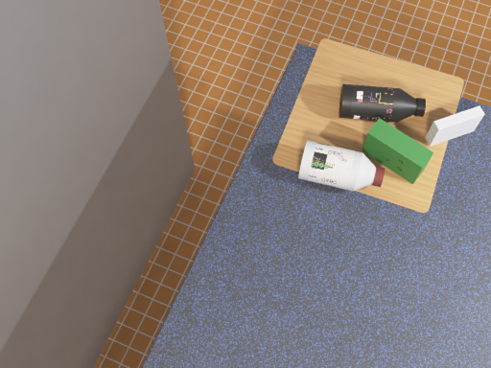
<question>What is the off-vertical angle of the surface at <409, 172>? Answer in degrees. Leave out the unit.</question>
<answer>0</answer>
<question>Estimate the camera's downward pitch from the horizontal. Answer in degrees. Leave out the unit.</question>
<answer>65</answer>
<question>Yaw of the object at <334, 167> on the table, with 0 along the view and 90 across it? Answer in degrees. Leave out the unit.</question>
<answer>73</answer>
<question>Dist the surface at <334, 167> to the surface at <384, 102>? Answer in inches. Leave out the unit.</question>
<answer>6</answer>
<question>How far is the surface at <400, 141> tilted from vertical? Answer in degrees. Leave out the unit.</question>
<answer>90</answer>
